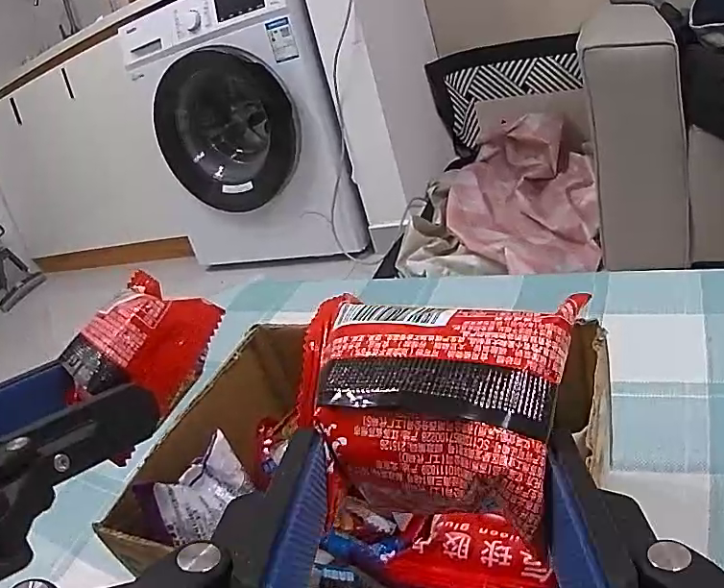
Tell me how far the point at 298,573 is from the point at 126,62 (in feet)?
6.807

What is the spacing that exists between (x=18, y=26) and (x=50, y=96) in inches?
37.92

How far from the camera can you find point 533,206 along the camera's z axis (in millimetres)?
1775

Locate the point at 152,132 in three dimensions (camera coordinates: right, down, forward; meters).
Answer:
(-0.775, -0.584, 2.004)

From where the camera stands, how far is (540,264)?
153.4 centimetres

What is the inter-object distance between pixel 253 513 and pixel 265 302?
1.736 feet

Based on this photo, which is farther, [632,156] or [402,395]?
[632,156]

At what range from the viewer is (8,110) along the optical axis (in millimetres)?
2301

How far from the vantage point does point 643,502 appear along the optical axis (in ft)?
0.971

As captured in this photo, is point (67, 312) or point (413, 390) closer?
point (413, 390)

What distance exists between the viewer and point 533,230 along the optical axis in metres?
1.704

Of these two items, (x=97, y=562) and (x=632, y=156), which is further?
(x=632, y=156)

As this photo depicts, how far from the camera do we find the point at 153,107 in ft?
6.060

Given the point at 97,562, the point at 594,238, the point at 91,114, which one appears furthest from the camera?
the point at 91,114

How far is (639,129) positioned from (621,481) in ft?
3.266

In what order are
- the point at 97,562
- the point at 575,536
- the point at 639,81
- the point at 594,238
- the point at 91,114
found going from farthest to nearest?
1. the point at 91,114
2. the point at 594,238
3. the point at 639,81
4. the point at 97,562
5. the point at 575,536

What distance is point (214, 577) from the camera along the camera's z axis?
75 mm

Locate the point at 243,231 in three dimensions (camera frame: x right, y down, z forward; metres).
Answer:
(-0.420, -0.220, 2.045)

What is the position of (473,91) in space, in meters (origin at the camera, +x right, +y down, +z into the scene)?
(0.380, -0.709, 1.954)

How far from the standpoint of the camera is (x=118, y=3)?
7.175 ft

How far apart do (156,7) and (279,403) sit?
1.763 metres

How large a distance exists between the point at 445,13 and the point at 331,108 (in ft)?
2.089

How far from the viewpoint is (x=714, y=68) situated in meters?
0.987
